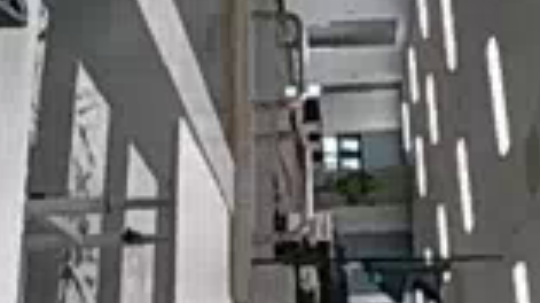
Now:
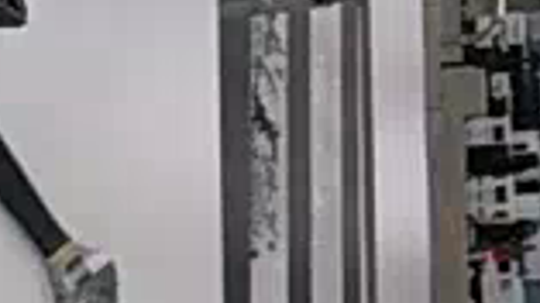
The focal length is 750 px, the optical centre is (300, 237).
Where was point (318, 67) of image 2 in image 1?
[129, 277]
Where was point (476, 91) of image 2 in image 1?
[285, 286]
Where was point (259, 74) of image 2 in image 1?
[68, 284]
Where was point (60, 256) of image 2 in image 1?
out of view
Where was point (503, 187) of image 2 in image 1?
out of view
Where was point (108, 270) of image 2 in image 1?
out of view
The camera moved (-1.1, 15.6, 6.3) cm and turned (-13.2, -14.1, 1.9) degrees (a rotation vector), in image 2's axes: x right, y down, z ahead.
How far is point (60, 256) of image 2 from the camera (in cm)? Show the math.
Match in image 1: out of view, so can't triangulate
Estimated depth ≈ 41.6 cm
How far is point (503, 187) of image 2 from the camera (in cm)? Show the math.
Match in image 1: out of view, so can't triangulate
Estimated depth ≈ 929.5 cm
